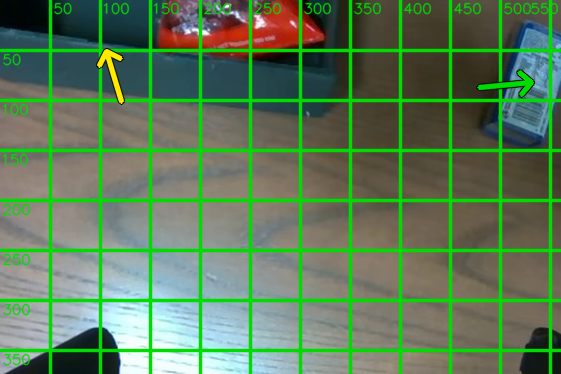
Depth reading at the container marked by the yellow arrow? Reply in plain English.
The container marked by the yellow arrow has a depth from the camera of 20.0 centimeters.
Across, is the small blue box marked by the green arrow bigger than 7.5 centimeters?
no
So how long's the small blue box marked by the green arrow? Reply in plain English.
From one end to the other, the small blue box marked by the green arrow is roughly 8.1 centimeters.
